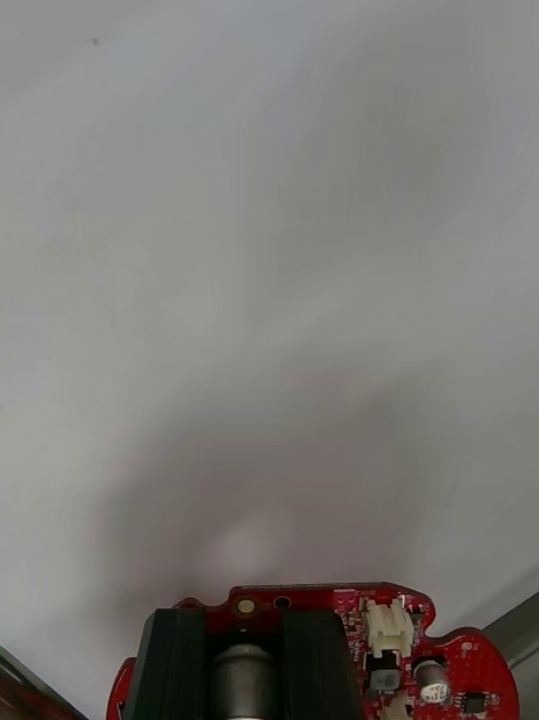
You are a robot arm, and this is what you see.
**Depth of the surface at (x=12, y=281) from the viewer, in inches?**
roughly 4.1 in

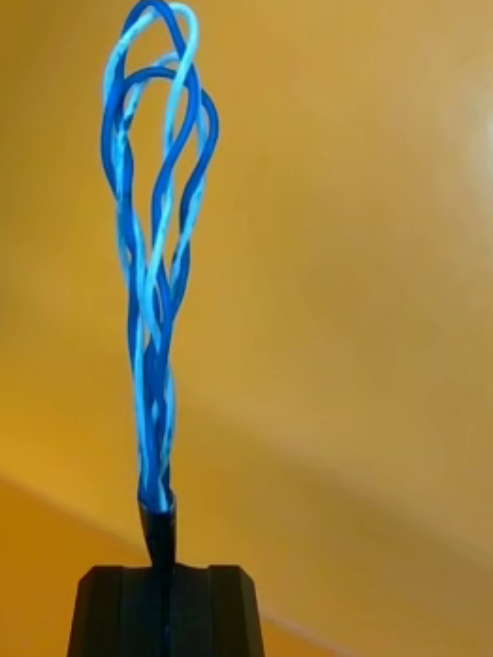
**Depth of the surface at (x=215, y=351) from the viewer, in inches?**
roughly 7.6 in

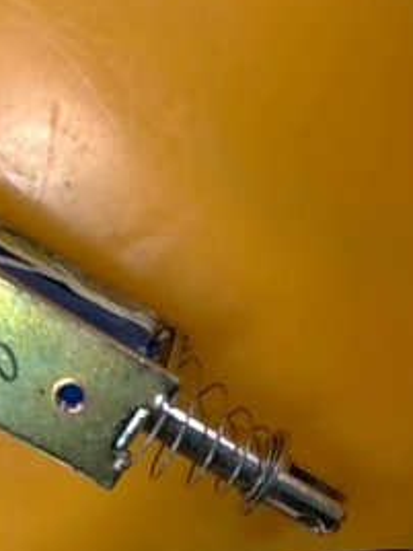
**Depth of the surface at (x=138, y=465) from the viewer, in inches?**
roughly 3.7 in

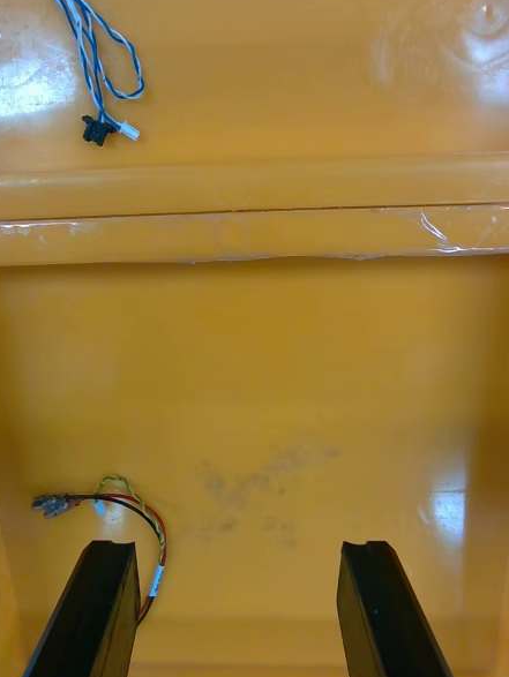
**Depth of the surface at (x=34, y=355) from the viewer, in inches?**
roughly 9.2 in

